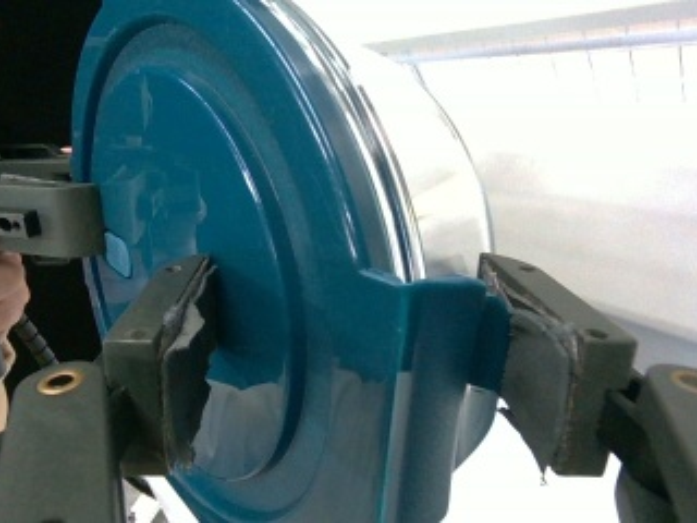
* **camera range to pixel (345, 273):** 69 millimetres
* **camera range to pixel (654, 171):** 310 millimetres
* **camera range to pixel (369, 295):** 66 millimetres
